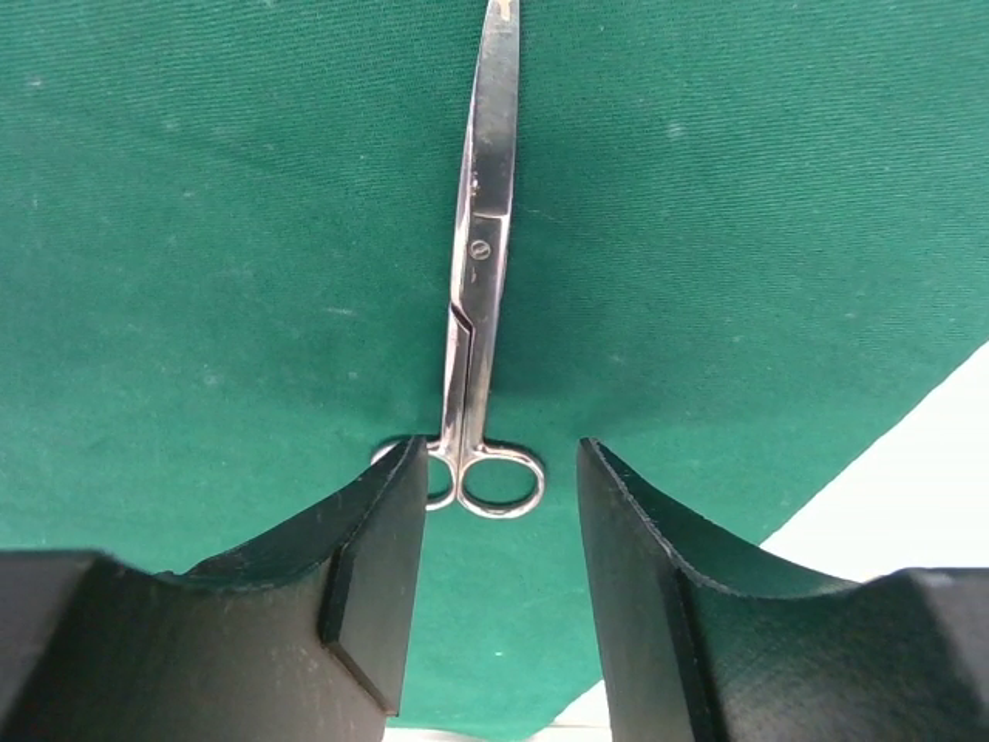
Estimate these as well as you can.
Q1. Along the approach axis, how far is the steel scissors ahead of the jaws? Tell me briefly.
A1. The steel scissors: 0.8 cm.

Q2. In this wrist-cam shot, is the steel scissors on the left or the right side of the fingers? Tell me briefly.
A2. Left!

